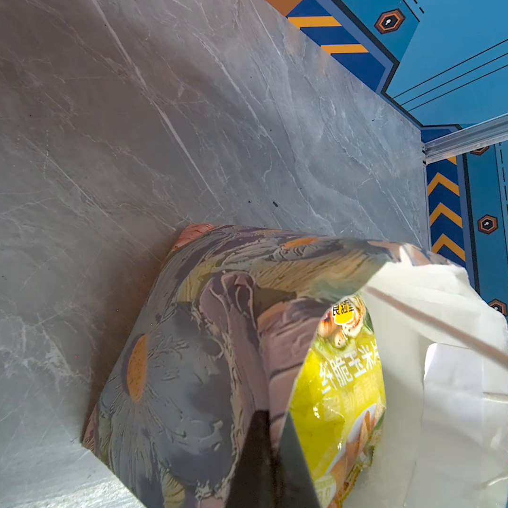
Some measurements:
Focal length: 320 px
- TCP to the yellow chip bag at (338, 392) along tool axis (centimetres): 8.8
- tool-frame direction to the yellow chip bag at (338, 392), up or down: down
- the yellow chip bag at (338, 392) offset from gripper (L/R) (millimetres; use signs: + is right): 45
